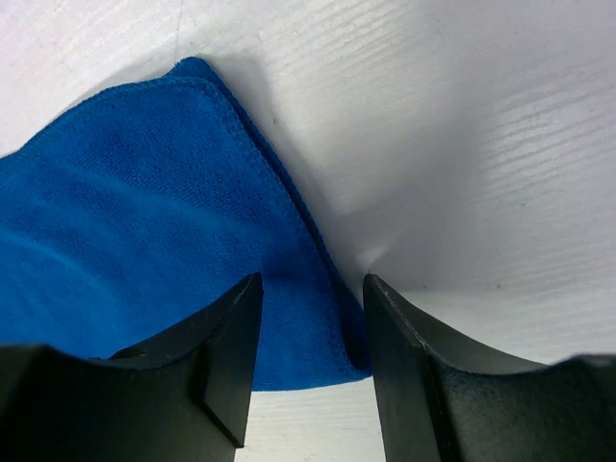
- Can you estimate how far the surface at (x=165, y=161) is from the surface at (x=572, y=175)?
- 0.137 meters
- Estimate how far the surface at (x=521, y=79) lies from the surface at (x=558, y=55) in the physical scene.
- 0.010 meters
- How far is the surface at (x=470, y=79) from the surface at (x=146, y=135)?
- 0.111 meters
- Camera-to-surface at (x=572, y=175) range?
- 0.111 meters
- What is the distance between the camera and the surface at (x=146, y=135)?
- 0.139 meters
